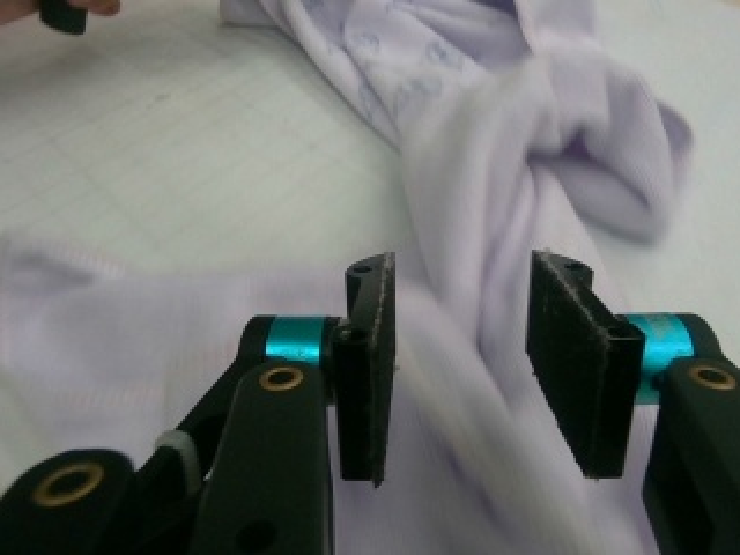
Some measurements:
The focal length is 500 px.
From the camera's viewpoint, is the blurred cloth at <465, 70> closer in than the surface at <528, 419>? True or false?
false
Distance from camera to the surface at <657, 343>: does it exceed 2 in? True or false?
true
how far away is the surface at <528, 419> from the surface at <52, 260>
approx. 219 mm
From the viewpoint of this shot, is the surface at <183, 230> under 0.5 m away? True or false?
true
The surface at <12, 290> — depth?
approx. 233 mm
